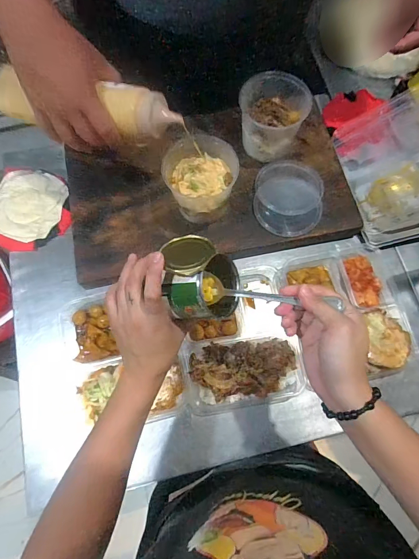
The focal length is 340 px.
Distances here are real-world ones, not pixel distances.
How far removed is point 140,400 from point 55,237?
0.393m

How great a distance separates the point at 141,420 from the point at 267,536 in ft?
0.552

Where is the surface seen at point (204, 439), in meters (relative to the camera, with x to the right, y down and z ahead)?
(-0.008, 0.250, 0.536)

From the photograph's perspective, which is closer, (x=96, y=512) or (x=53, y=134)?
(x=96, y=512)

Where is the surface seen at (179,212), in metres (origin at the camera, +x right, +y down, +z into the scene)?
(-0.054, -0.120, 0.611)

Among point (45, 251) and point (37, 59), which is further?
point (45, 251)

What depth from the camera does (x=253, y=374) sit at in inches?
20.72

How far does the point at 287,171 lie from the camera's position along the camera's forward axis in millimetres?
621

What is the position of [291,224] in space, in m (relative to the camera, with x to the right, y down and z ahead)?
(0.145, -0.097, 0.606)

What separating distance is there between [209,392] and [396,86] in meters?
0.697

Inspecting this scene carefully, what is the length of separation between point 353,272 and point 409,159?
234 millimetres

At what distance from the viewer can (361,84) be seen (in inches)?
28.37

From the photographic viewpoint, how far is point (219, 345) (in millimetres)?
534

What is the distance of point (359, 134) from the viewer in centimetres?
67.5

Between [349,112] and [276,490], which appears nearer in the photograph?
[276,490]

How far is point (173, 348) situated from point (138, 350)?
1.68 inches

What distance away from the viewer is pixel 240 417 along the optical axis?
546mm

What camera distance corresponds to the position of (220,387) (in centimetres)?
51.6

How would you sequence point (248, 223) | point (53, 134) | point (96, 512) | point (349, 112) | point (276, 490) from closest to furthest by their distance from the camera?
1. point (96, 512)
2. point (276, 490)
3. point (53, 134)
4. point (248, 223)
5. point (349, 112)

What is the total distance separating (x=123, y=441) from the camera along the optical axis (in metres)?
0.369

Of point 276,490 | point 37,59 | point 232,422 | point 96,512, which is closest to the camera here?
point 96,512

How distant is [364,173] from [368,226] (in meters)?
0.109

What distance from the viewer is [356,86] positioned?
723 mm
